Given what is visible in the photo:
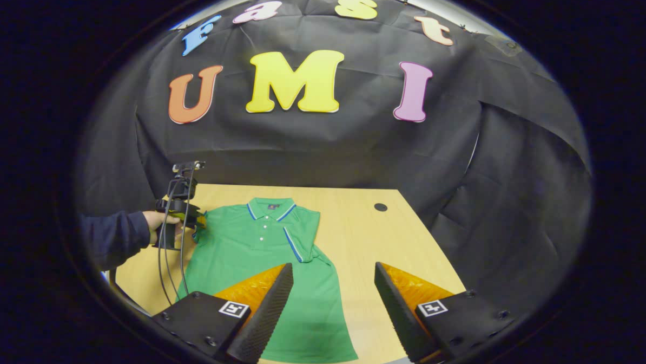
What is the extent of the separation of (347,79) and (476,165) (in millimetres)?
737

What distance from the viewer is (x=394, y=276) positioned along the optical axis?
106mm

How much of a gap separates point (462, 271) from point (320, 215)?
0.897 m

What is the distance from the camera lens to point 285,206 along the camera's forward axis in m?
0.628

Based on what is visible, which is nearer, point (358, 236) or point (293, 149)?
point (358, 236)

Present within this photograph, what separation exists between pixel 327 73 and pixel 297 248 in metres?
0.673

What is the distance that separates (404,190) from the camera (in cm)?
78.3

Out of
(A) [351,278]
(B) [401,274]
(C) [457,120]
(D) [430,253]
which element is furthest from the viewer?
(C) [457,120]

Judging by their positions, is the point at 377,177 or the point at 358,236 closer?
the point at 358,236

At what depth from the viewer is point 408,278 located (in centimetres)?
9.7

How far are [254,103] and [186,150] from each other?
420 mm

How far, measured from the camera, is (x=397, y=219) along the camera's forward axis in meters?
0.579

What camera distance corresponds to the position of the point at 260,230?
496mm

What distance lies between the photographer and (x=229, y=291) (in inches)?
3.25

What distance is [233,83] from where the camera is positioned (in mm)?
526

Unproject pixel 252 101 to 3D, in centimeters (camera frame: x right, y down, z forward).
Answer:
(-27.7, -36.2, 57.1)

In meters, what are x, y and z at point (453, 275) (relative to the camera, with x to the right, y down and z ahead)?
(0.369, 0.294, 0.316)

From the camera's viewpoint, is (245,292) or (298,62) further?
(298,62)

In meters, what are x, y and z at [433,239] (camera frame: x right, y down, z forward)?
(0.369, 0.213, 0.468)

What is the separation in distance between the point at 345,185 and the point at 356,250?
388 millimetres

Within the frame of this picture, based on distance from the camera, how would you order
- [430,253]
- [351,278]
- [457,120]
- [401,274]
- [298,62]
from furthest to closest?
[457,120], [298,62], [430,253], [351,278], [401,274]

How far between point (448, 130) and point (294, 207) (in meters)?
0.771

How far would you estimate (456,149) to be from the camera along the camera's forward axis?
63.2 centimetres
